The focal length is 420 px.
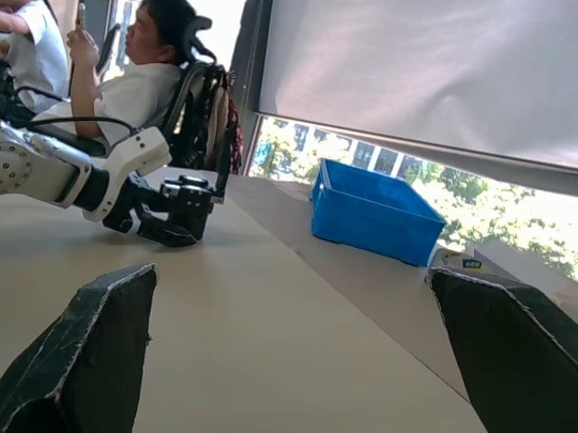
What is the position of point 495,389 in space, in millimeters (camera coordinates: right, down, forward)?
(39, 32, 78)

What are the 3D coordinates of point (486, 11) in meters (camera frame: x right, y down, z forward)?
(0.400, -0.417, 0.867)

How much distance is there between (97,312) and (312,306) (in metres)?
0.362

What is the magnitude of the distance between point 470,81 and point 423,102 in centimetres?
11.1

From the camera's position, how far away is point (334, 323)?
1.305 ft

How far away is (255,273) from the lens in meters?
0.454

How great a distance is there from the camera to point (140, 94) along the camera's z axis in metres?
1.196

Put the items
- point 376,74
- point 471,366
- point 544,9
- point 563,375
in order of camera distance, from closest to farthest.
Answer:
point 563,375 → point 471,366 → point 544,9 → point 376,74

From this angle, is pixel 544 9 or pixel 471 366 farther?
pixel 544 9

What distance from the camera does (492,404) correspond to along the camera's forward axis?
3.09 inches

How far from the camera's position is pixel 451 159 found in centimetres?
97.7

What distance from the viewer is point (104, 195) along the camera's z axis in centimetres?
41.2

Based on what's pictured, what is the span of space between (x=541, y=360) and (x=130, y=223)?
17.15 inches

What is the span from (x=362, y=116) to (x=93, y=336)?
1107 mm

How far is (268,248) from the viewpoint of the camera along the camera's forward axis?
1.764 feet

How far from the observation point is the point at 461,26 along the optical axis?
0.908m

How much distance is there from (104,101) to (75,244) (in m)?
0.910

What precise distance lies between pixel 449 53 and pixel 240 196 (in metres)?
0.577

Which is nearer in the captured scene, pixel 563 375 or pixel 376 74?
pixel 563 375

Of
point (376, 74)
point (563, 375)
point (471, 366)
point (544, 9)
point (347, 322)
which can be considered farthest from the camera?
point (376, 74)

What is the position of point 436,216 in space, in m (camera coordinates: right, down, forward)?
(0.226, 0.000, 0.650)

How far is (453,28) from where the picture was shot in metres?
0.921

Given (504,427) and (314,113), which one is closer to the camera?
(504,427)
